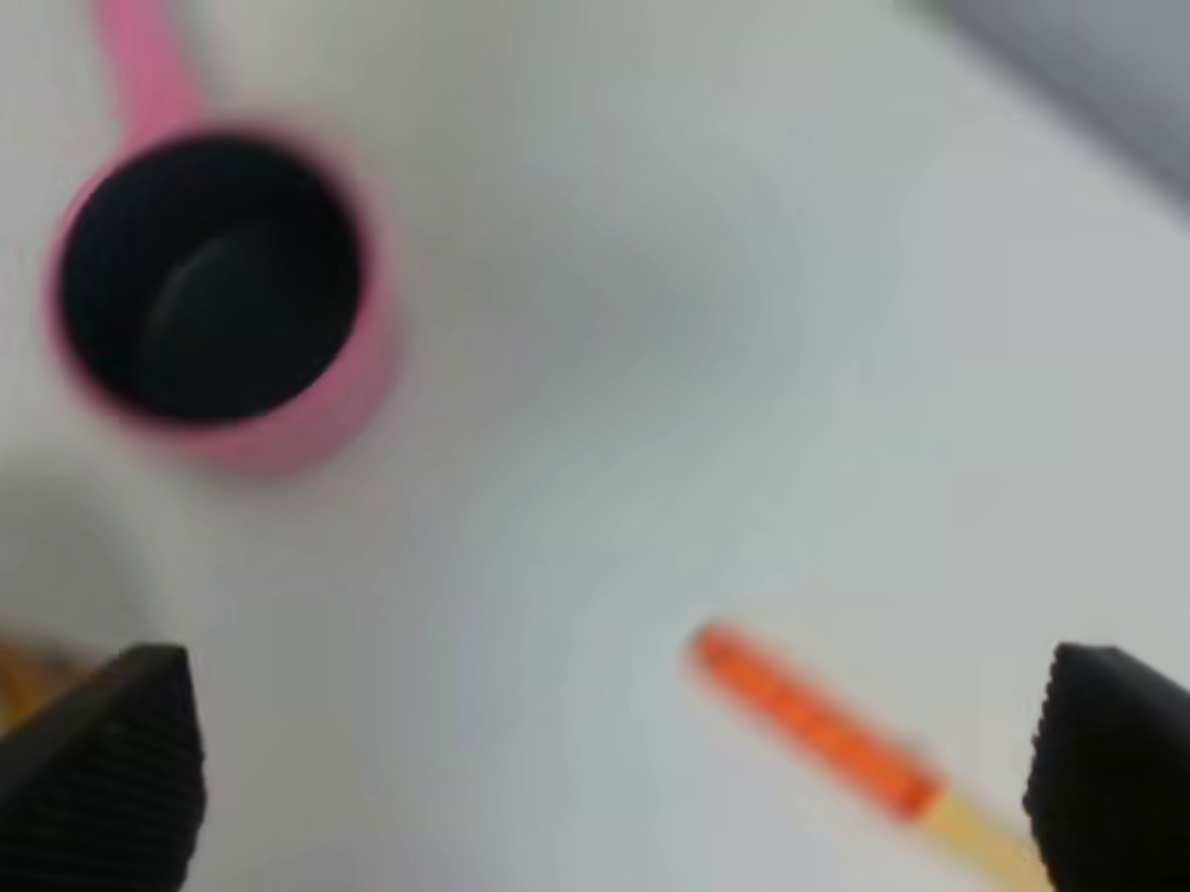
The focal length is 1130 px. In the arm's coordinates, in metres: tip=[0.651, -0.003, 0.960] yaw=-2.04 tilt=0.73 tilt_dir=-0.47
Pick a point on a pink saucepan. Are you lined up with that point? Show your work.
Pink saucepan: at (214, 298)
Spot straight below the gripper: (579, 802)
Error right in the picture ≈ -0.111 m
Error up in the picture ≈ 0.146 m
Picture right, in the arm's axes = (cos(yaw), sin(yaw)) = (cos(-2.04), sin(-2.04)) = (-0.452, -0.892)
Picture up, in the arm's axes = (-sin(yaw), cos(yaw)) = (0.892, -0.452)
Move = error right · picture right + error up · picture up = -0.111 · (-0.452, -0.892) + 0.146 · (0.892, -0.452) = (0.180, 0.033) m
New position = tip + move = (0.651, -0.003) + (0.180, 0.033) = (0.831, 0.030) m
Length of the move = √(0.180² + 0.033²) = 0.183 m
Lined up (within 0.02 m)? 0.183 ≥ 0.02, so no
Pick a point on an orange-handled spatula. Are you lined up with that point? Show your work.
Orange-handled spatula: at (819, 727)
Spot straight below the gripper: (579, 802)
Error right in the picture ≈ 0.067 m
Error up in the picture ≈ 0.019 m
Picture right, in the arm's axes = (cos(yaw), sin(yaw)) = (cos(-2.04), sin(-2.04)) = (-0.452, -0.892)
Picture up, in the arm's axes = (-sin(yaw), cos(yaw)) = (0.892, -0.452)
Move = error right · picture right + error up · picture up = 0.067 · (-0.452, -0.892) + 0.019 · (0.892, -0.452) = (-0.013, -0.068) m
New position = tip + move = (0.651, -0.003) + (-0.013, -0.068) = (0.638, -0.071) m
Length of the move = √((-0.013)² + (-0.068)²) = 0.069 m
Lined up (within 0.02 m)? 0.069 ≥ 0.02, so no
